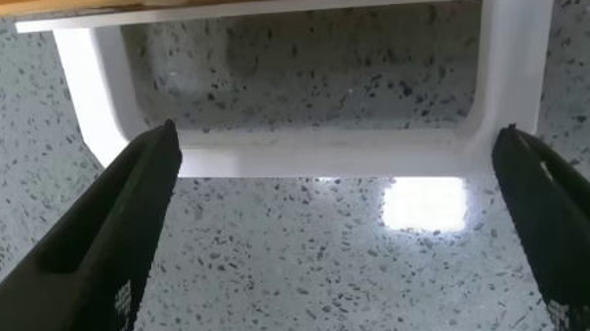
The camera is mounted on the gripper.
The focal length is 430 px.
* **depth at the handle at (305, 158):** 5.3 inches
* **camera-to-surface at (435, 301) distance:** 7.3 inches
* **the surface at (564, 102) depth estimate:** 5.9 inches
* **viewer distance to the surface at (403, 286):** 7.3 inches
